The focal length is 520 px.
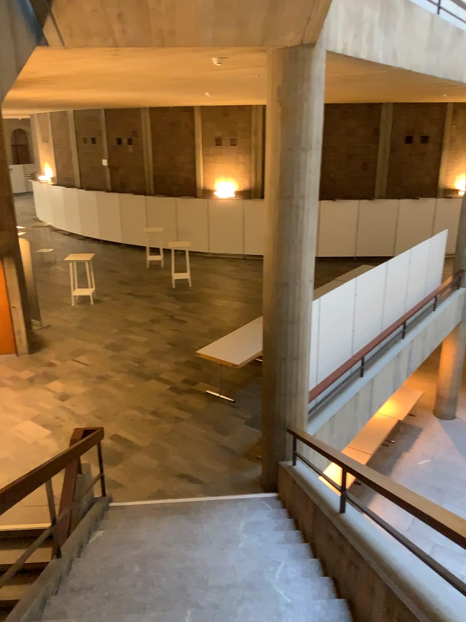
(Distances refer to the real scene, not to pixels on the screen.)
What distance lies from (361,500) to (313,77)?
3478mm

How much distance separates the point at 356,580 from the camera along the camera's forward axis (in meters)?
2.96

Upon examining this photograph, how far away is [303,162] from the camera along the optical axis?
4746 millimetres

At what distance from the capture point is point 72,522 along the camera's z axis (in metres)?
4.54

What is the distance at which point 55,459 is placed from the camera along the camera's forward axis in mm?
3436

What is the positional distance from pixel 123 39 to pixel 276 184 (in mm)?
1811

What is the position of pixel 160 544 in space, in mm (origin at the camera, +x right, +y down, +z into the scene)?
(-595, 1986, 4277)

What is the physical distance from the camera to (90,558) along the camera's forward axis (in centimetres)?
403

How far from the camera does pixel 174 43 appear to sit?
172 inches

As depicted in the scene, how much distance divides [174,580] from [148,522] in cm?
127

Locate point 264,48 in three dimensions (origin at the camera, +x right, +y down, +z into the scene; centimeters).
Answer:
(28, -223, 451)

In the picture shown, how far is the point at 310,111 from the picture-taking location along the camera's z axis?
15.1 ft

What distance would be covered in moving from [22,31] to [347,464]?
3789mm

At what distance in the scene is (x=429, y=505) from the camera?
2174 millimetres

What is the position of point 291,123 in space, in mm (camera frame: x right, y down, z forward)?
(541, -1645, 4719)

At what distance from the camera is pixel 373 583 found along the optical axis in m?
2.73
